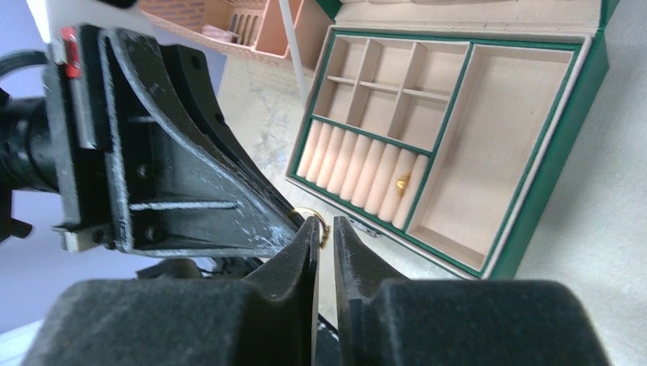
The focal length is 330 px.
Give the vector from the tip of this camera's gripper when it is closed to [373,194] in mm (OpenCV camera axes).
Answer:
(39, -10, 136)

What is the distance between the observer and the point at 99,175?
0.149m

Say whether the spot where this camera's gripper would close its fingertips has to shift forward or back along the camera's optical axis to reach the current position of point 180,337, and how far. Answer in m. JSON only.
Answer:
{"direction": "back", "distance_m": 0.112}

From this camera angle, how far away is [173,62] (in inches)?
6.38

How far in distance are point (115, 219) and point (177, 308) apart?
0.462 feet

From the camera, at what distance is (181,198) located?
154 millimetres

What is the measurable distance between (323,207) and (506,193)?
21.9 centimetres

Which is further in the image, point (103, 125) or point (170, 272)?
point (170, 272)

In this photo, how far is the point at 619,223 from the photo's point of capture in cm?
21.6

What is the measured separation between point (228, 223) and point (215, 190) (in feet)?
0.053

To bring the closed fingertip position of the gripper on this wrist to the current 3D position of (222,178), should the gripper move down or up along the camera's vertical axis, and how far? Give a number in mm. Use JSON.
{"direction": "up", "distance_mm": 20}

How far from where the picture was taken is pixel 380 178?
28.2cm

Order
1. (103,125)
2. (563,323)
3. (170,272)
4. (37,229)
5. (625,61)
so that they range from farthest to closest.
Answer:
(37,229) → (170,272) → (625,61) → (103,125) → (563,323)

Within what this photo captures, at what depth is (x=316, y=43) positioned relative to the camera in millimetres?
348

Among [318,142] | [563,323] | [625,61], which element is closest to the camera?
[563,323]

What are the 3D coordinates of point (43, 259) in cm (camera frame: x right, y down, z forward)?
(-47.8, 11.8, 54.5)

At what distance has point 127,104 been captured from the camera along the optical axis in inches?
5.67

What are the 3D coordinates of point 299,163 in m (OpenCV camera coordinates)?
(-0.032, -0.027, 0.353)

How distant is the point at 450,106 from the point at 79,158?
22.5 cm

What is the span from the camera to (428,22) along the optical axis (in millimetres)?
259

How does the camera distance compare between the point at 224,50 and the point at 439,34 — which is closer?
the point at 439,34

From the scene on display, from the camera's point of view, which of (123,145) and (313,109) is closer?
(123,145)

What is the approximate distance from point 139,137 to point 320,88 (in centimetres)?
21.7

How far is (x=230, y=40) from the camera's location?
1.739 feet

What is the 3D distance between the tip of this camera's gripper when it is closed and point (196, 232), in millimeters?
63

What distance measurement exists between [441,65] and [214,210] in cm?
21.2

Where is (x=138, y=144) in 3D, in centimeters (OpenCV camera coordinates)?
(-8.7, -2.0, 15.0)
